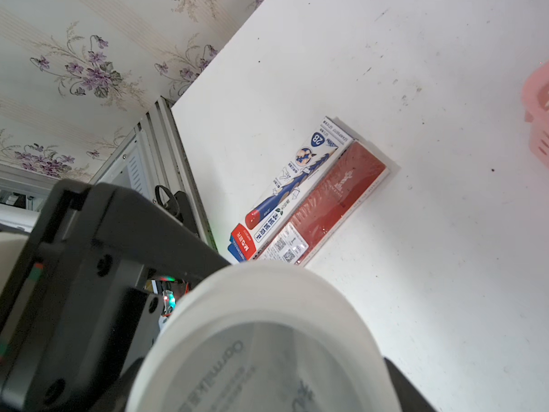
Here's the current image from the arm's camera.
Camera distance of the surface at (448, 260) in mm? about 279 mm
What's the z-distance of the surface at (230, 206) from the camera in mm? about 426 mm
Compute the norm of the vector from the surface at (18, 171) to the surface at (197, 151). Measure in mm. about 383 mm
